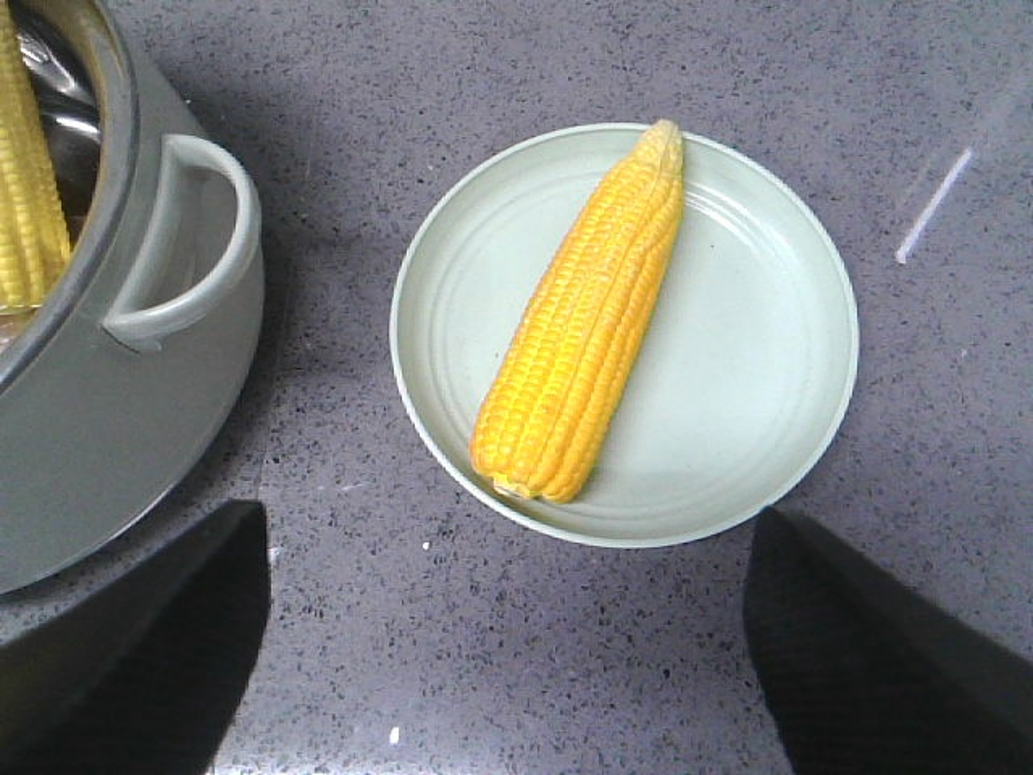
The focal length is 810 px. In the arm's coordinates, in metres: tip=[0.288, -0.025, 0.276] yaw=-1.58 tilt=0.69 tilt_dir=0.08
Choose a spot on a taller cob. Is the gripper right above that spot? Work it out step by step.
Taller cob: at (546, 410)
Going straight down, the gripper lands at: (544, 610)
Error right in the picture ~ 0.001 m
Error up in the picture ~ 0.070 m
Picture right, in the arm's axes = (cos(yaw), sin(yaw)) = (cos(-1.58), sin(-1.58)) = (-0.009, -1.000)
Picture up, in the arm's axes = (-sin(yaw), cos(yaw)) = (1.000, -0.009)
Move = error right * picture right + error up * picture up = 0.001 * (-0.009, -1.000) + 0.070 * (1.000, -0.009) = (0.070, -0.002) m
New position = tip + move = (0.288, -0.025) + (0.070, -0.002) = (0.358, -0.027) m
Distance to move = sqrt(0.070**2 + (-0.002)**2) = 0.070 m
Lined up (within 0.02 m)? 0.070 >= 0.02, so no
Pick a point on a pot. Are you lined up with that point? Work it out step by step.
Pot: at (123, 375)
Going straight down, the gripper lands at: (544, 610)
Error right in the picture ~ -0.136 m
Error up in the picture ~ 0.070 m
Picture right, in the arm's axes = (cos(yaw), sin(yaw)) = (cos(-1.58), sin(-1.58)) = (-0.009, -1.000)
Picture up, in the arm's axes = (-sin(yaw), cos(yaw)) = (1.000, -0.009)
Move = error right * picture right + error up * picture up = -0.136 * (-0.009, -1.000) + 0.070 * (1.000, -0.009) = (0.071, 0.135) m
New position = tip + move = (0.288, -0.025) + (0.071, 0.135) = (0.359, 0.110) m
Distance to move = sqrt(0.071**2 + 0.135**2) = 0.153 m
Lined up (within 0.02 m)? 0.153 >= 0.02, so no
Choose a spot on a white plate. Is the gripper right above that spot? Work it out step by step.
White plate: at (733, 404)
Going straight down, the gripper lands at: (544, 610)
Error right in the picture ~ 0.080 m
Error up in the picture ~ 0.086 m
Picture right, in the arm's axes = (cos(yaw), sin(yaw)) = (cos(-1.58), sin(-1.58)) = (-0.009, -1.000)
Picture up, in the arm's axes = (-sin(yaw), cos(yaw)) = (1.000, -0.009)
Move = error right * picture right + error up * picture up = 0.080 * (-0.009, -1.000) + 0.086 * (1.000, -0.009) = (0.085, -0.081) m
New position = tip + move = (0.288, -0.025) + (0.085, -0.081) = (0.373, -0.106) m
Distance to move = sqrt(0.085**2 + (-0.081)**2) = 0.117 m
Lined up (within 0.02 m)? 0.117 >= 0.02, so no
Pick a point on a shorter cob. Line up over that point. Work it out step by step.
Shorter cob: at (34, 230)
Going straight down, the gripper lands at: (544, 610)
Error right in the picture ~ -0.185 m
Error up in the picture ~ 0.129 m
Picture right, in the arm's axes = (cos(yaw), sin(yaw)) = (cos(-1.58), sin(-1.58)) = (-0.009, -1.000)
Picture up, in the arm's axes = (-sin(yaw), cos(yaw)) = (1.000, -0.009)
Move = error right * picture right + error up * picture up = -0.185 * (-0.009, -1.000) + 0.129 * (1.000, -0.009) = (0.131, 0.184) m
New position = tip + move = (0.288, -0.025) + (0.131, 0.184) = (0.419, 0.159) m
Distance to move = sqrt(0.131**2 + 0.184**2) = 0.226 m
Lined up already (within 0.02 m)? 0.226 >= 0.02, so no
